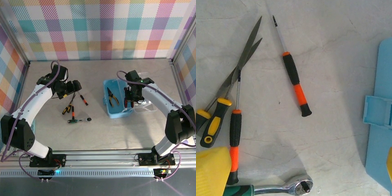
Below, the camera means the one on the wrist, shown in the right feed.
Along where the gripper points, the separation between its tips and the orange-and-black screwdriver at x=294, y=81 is 0.161 meters.
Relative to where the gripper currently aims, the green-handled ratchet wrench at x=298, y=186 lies 0.013 meters left and 0.169 meters down.
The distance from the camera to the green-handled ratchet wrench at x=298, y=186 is 0.258 meters.
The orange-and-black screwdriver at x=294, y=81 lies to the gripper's left.
